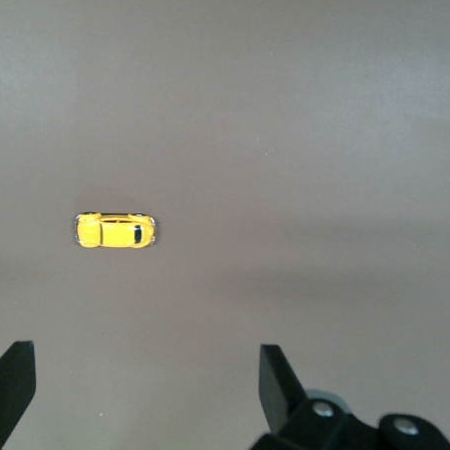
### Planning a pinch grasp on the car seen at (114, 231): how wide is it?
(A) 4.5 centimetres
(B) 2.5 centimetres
A

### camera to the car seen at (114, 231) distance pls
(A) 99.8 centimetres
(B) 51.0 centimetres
B

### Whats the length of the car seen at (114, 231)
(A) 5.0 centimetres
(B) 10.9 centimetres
B

